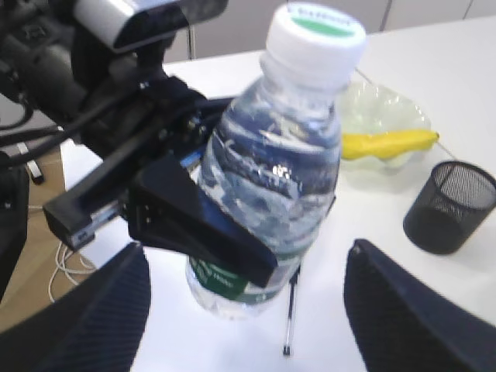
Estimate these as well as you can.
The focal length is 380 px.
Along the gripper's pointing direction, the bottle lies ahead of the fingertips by 7.2 cm.
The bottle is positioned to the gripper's right.
